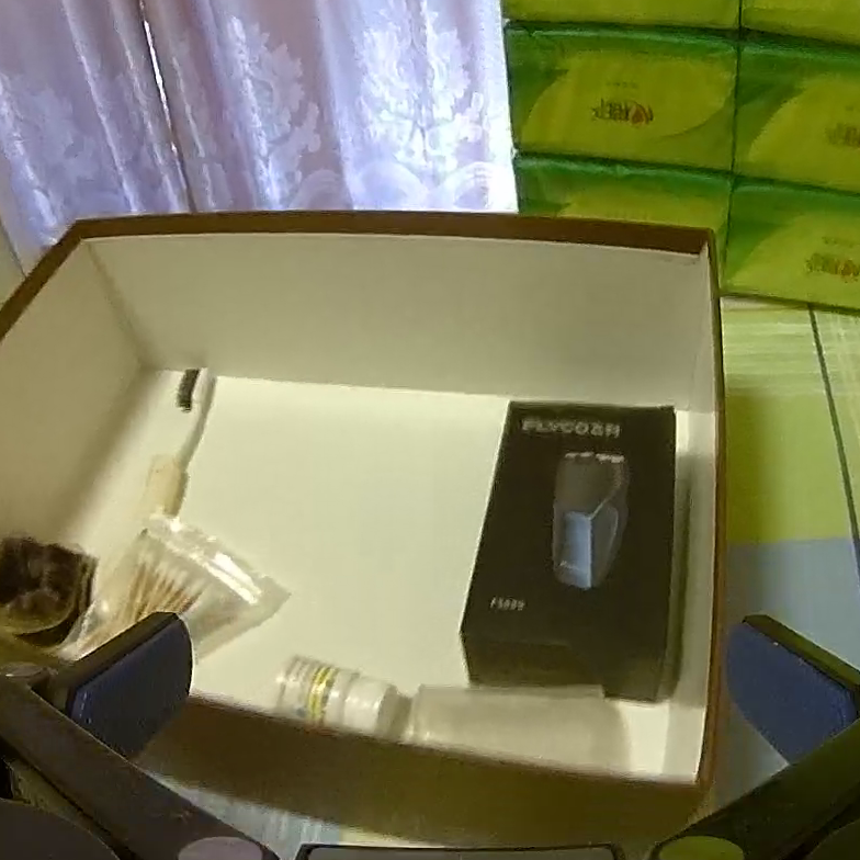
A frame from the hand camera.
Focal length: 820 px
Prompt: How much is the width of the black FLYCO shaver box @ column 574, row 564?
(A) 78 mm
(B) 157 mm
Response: A

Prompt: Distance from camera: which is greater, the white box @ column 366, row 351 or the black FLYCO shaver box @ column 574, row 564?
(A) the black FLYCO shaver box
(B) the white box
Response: B

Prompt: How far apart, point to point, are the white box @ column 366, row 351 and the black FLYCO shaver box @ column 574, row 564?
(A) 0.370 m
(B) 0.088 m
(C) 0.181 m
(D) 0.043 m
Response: C

